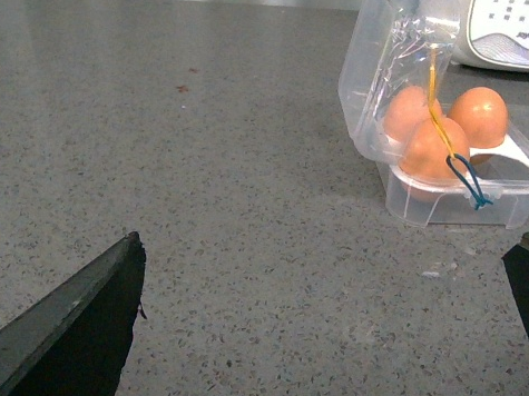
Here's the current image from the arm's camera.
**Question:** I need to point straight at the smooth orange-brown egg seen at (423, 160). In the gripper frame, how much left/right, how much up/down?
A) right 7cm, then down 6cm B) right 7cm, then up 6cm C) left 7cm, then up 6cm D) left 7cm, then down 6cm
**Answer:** A

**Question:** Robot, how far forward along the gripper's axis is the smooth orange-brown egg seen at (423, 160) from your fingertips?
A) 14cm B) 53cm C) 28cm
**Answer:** A

